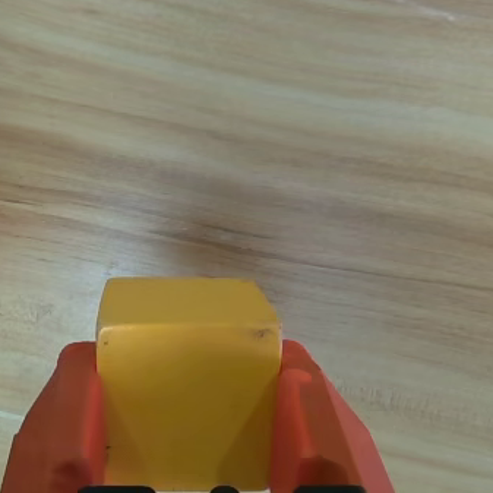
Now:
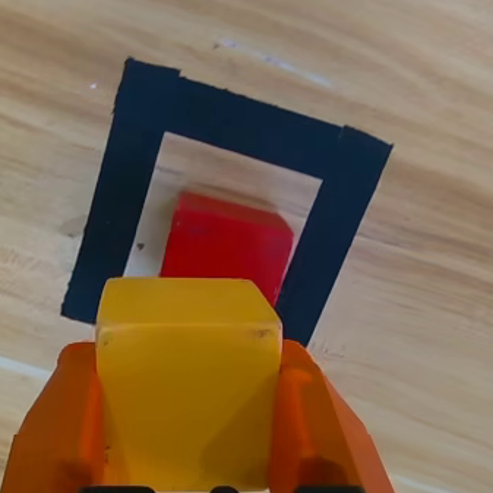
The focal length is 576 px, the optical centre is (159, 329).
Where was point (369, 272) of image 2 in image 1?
[1, 231]
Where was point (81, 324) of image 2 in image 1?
out of view
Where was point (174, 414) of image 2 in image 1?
moved
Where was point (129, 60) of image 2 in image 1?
out of view
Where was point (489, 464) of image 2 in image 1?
hidden
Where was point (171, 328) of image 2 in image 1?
moved
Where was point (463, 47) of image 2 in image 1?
[24, 16]
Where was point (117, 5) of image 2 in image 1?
out of view
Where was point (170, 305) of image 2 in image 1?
moved
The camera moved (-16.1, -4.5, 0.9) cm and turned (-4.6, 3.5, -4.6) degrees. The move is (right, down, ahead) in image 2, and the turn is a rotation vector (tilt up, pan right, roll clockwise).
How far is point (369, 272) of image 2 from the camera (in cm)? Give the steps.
In image 1: (1, 231)
Lens distortion: small
Without the rotation = (1, 231) rotated by (4.6, -3.5, 4.6) degrees = (-30, 166)
Shift in x = -30 - 369 = -399 px
Pixels from centre = -30 - 159 = -189 px
Depth = (focal length * move right - pixels from centre * move ahead) / shift = (576 * (-16.1) - (-189) * 0.9) / (-399) = (-9273.6 - (-170.1)) / (-399) = -9103.5 / (-399) = 22.8 cm
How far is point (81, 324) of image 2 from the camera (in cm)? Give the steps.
In image 1: out of view, so can't triangulate
Depth by eye ≈ 24.2 cm
